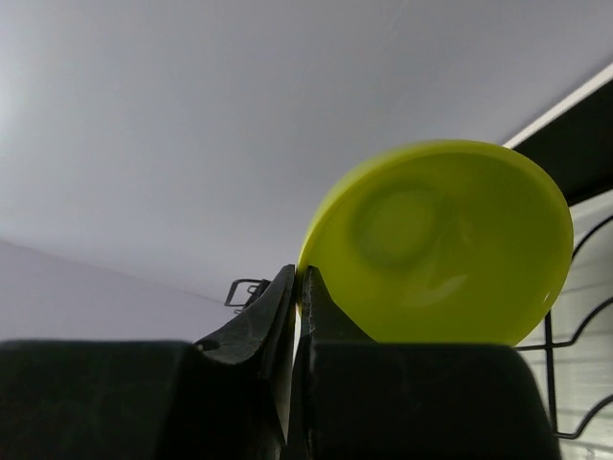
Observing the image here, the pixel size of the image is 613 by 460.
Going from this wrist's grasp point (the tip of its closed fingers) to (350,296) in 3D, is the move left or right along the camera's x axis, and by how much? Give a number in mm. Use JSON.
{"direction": "right", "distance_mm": 22}

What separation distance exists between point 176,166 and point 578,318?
387mm

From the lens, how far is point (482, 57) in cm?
22.3

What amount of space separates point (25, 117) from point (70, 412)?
0.483 meters

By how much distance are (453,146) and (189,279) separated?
84.5 cm

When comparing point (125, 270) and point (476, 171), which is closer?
point (476, 171)

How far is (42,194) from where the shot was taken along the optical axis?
0.590m

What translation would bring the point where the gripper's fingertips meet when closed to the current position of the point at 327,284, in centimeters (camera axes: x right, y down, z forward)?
(1.1, 0.7, 2.5)

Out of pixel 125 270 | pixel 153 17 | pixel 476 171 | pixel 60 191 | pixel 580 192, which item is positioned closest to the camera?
pixel 476 171

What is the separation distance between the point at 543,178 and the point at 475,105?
146 millimetres

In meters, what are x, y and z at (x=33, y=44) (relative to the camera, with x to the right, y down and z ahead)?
(-0.222, -0.145, 0.295)

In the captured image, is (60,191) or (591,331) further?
(60,191)

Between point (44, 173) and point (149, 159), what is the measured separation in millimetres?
214

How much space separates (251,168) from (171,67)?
0.423 feet

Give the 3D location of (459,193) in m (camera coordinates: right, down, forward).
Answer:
(0.062, -0.015, 0.160)

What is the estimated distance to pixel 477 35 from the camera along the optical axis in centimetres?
21.2

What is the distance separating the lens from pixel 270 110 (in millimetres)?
306

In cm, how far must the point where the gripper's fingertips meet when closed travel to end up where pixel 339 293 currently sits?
3.6

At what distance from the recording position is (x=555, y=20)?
0.641 ft

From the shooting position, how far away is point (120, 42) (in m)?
0.273

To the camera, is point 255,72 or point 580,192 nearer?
point 580,192

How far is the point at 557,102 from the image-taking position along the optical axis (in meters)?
0.238

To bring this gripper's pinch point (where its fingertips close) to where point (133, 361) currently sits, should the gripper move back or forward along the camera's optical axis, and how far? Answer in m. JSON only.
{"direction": "back", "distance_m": 0.116}

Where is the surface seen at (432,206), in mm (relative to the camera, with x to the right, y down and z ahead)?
(54, -10, 171)

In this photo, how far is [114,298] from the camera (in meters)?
0.976

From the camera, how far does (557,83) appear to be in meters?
0.227

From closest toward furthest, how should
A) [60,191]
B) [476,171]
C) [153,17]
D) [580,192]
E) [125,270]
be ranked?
[476,171]
[580,192]
[153,17]
[60,191]
[125,270]
